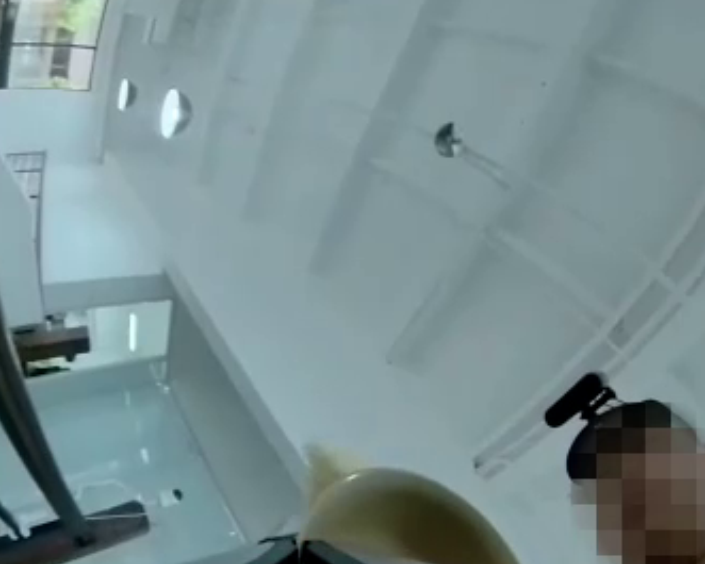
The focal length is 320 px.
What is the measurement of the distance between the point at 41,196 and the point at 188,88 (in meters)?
3.01

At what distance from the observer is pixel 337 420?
6.664 ft

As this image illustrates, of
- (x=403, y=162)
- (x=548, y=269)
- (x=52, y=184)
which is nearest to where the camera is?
(x=548, y=269)

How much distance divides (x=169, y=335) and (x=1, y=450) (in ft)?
8.18

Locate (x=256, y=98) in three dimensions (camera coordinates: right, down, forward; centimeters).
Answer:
(-120.6, -258.6, 426.7)

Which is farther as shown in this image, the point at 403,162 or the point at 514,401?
the point at 403,162

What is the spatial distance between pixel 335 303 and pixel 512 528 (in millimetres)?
2638

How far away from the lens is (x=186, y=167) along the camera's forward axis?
16.576 feet

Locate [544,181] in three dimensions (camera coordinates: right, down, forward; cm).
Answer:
(139.5, -78.3, 231.7)

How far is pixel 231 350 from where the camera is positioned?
2185mm

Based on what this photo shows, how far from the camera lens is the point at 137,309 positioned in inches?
132.88

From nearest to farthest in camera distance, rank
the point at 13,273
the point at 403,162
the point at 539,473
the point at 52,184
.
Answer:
1. the point at 13,273
2. the point at 539,473
3. the point at 403,162
4. the point at 52,184

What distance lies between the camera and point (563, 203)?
2226mm

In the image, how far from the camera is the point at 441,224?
9.459ft

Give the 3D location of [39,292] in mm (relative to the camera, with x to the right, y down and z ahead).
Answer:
(-2035, -79, 1559)

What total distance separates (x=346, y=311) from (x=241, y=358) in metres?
1.44

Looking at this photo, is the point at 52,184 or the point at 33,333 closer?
the point at 33,333

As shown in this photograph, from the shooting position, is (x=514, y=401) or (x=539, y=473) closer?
(x=539, y=473)

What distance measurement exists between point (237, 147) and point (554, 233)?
4.22 metres

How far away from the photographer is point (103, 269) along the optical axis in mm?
2686

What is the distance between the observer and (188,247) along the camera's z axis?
323.2 cm

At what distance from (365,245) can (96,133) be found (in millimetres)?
5347

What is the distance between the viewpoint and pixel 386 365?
2867 mm
